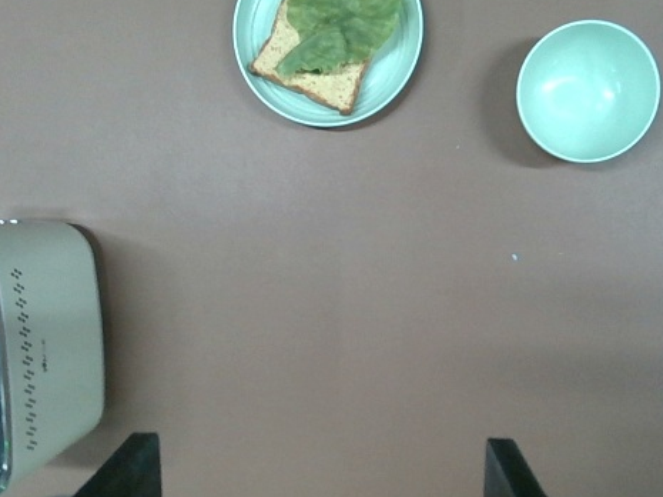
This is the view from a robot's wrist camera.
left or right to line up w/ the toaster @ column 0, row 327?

left

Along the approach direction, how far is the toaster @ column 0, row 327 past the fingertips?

around 30.6 centimeters

